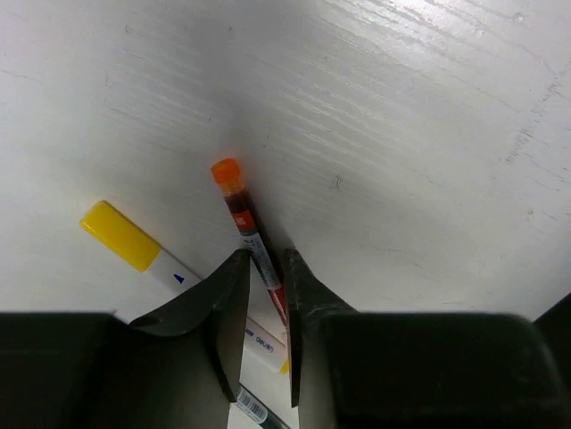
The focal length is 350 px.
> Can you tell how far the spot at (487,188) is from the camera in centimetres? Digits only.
13
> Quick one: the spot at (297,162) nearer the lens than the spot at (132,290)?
yes
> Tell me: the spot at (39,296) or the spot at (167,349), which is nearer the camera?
spot at (167,349)
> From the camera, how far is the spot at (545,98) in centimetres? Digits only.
11
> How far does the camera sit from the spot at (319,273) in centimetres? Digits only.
16
